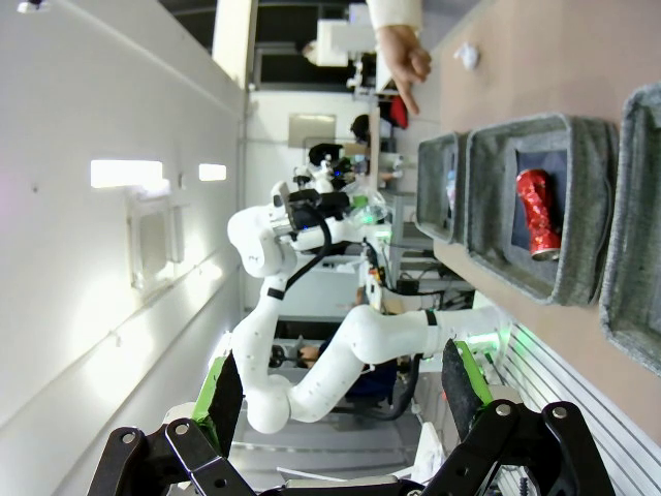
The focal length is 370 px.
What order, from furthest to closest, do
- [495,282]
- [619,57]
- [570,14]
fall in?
[495,282], [570,14], [619,57]

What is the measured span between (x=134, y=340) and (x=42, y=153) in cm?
150.0

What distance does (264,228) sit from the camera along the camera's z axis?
87.5 cm

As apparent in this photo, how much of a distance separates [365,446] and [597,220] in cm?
411.6

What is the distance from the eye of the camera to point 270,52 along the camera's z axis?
5.650 meters

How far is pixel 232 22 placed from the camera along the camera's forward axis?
5.024m

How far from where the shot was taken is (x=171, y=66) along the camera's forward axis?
9.431ft

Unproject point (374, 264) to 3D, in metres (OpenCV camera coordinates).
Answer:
(0.328, 0.048, 2.669)

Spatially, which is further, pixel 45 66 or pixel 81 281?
pixel 81 281

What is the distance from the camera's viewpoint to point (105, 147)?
2062 millimetres

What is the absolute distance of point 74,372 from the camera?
174.4cm

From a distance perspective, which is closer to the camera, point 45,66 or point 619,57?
point 619,57

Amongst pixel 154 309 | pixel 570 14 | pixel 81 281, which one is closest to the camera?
pixel 570 14

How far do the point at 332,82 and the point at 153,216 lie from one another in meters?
4.248

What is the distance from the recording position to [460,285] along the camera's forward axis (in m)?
2.622

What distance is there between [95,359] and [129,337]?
1.408ft

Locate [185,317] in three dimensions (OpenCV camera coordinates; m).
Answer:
(-1.368, 0.580, 3.422)

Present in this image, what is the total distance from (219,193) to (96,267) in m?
2.622

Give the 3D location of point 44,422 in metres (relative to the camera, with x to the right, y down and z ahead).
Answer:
(-1.464, 0.852, 1.413)

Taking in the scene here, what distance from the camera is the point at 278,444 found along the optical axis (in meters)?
3.713

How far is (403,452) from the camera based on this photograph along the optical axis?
3.794m

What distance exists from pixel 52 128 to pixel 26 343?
1091 millimetres

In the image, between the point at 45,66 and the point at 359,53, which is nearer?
the point at 45,66
